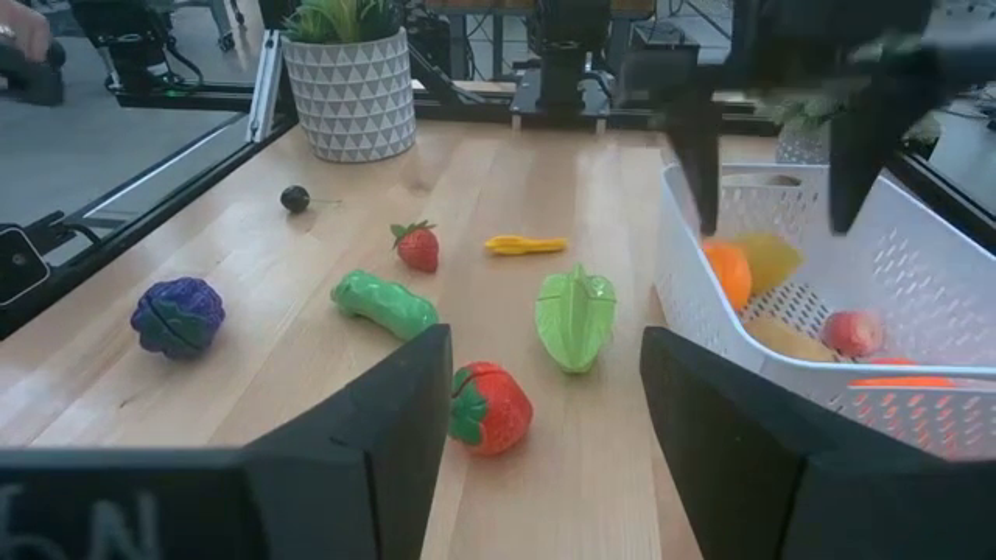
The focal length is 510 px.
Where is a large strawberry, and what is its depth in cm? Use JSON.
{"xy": [489, 402], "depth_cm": 24.6}
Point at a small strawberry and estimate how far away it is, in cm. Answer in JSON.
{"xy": [416, 243], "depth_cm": 38.8}
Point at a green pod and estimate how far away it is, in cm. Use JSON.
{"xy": [368, 296], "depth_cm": 33.5}
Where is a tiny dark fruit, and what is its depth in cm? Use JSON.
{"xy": [296, 196], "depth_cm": 46.6}
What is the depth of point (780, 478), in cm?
6.5
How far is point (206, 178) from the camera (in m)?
0.529
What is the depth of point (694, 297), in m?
0.290
